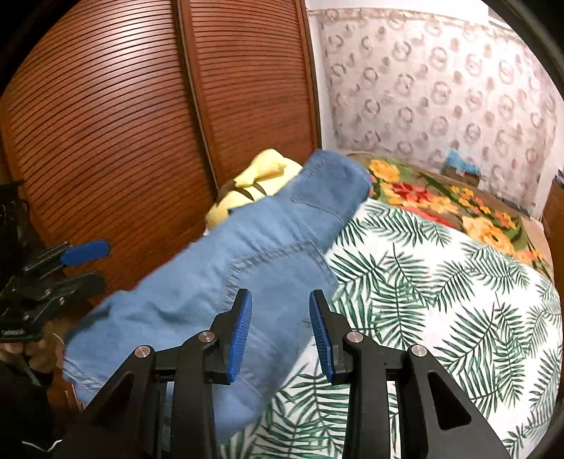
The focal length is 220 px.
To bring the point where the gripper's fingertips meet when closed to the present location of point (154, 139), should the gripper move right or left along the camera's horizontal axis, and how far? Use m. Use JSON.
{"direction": "left", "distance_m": 0.433}

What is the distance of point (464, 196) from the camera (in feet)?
3.336

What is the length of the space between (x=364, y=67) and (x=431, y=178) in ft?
3.980

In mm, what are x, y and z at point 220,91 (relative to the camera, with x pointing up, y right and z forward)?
(592, -237, 732)

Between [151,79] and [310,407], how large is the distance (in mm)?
925

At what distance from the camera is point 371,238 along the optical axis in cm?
45.5

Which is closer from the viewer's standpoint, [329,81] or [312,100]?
[312,100]

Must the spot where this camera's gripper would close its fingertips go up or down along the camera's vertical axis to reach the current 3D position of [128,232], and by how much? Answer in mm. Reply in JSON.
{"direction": "up", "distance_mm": 65}

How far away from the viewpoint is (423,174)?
122.4cm

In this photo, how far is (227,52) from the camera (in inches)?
25.88

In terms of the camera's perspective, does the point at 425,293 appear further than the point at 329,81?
No

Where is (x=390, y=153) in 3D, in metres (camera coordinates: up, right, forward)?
(0.847, 1.068, 1.897)

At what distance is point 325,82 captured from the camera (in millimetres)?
1816

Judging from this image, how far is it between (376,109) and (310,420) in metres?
2.251

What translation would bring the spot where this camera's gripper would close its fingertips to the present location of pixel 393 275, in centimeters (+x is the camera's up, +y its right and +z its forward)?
(-2.8, 20.7, 24.6)

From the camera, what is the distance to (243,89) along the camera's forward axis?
81.0cm

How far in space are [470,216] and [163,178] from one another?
4.765 ft

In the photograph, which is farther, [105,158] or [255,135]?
[255,135]

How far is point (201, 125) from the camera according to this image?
0.745m

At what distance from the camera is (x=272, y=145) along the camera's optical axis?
107.5cm

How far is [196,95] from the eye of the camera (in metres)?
0.666

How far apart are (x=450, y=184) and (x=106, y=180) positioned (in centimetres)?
177.5

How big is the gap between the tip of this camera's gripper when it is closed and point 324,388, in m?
0.202

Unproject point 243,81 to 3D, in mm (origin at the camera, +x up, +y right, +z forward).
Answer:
(688, -161, 788)

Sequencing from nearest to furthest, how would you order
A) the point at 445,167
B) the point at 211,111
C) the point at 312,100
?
1. the point at 211,111
2. the point at 312,100
3. the point at 445,167

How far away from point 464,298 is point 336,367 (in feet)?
1.297

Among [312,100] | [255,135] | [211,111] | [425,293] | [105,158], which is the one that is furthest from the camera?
[312,100]
